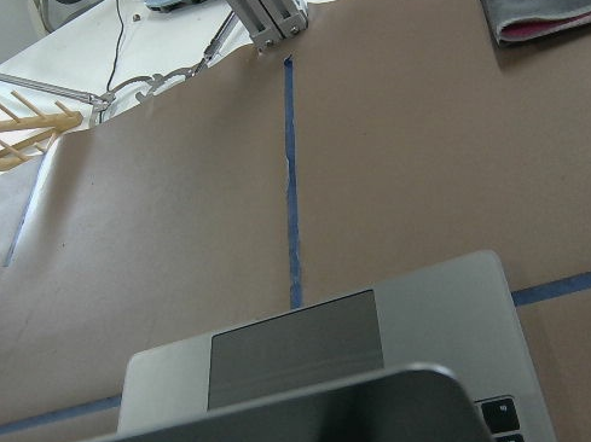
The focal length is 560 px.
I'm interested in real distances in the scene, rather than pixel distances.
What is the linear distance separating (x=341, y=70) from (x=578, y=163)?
0.26 m

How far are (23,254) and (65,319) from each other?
6.37 inches

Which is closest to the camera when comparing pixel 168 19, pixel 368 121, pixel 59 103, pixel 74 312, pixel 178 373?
pixel 178 373

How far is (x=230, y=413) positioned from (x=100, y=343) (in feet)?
1.40

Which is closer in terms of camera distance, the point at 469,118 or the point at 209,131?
the point at 469,118

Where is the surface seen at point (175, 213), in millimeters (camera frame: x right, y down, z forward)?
(-121, -8, 565)

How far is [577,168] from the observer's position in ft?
1.21

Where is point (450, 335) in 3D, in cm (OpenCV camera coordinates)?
(9.4, 6.9, 34.4)

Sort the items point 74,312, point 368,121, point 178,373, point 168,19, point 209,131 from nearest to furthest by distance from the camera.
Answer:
point 178,373
point 368,121
point 74,312
point 209,131
point 168,19

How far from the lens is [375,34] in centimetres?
55.6

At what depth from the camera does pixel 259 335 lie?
41.9cm

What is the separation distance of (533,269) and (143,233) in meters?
0.38

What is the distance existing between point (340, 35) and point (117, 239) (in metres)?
0.32

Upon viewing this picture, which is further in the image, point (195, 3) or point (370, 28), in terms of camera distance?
point (195, 3)

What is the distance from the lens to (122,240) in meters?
0.58

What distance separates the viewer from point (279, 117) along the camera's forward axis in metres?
0.56

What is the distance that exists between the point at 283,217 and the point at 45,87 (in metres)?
0.82

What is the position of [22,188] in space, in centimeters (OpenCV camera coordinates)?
(-37.9, -4.5, 77.2)

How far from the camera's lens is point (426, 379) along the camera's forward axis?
0.374ft

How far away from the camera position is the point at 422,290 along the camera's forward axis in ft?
1.21

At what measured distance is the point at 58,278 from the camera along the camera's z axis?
1.992 feet

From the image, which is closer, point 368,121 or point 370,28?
point 368,121

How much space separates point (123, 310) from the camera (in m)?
0.52
